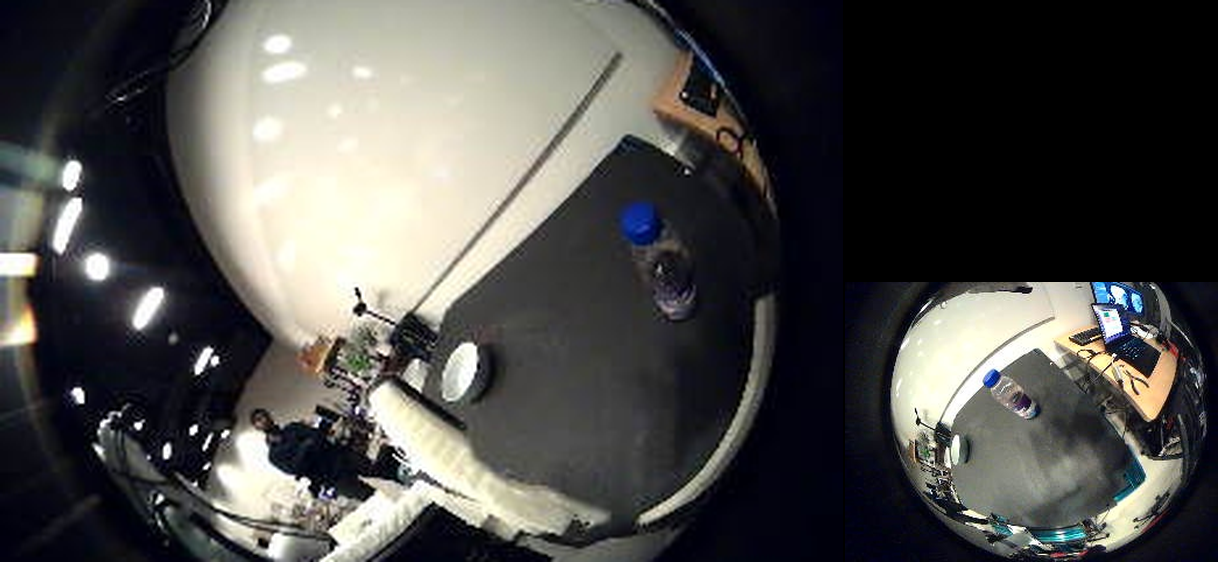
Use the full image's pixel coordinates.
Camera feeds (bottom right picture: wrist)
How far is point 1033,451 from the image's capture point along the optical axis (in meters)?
0.246

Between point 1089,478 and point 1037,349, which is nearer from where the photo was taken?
point 1089,478

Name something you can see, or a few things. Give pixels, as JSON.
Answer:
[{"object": "laptop", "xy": [1116, 329]}, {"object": "clear plastic bottle", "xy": [1013, 395]}, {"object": "wooden desk", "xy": [1144, 402]}]

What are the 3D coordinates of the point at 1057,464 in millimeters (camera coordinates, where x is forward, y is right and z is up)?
(206, 28, -166)

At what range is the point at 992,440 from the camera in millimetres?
324

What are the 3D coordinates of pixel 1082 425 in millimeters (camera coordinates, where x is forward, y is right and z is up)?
(233, 98, -66)

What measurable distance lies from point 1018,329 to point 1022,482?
789 mm

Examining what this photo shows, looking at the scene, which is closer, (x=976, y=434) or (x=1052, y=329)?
(x=976, y=434)

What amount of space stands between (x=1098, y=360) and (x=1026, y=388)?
0.351 m

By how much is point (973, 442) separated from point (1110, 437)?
0.604 meters

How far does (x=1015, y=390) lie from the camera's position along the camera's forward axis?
19.4cm

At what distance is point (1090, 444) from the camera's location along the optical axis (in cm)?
20.2

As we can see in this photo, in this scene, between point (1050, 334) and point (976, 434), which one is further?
point (1050, 334)

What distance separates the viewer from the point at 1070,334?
549 millimetres

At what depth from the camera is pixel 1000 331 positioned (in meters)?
0.433

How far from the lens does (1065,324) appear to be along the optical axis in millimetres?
537

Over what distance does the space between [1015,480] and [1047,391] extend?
336mm

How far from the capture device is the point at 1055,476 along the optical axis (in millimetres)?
192
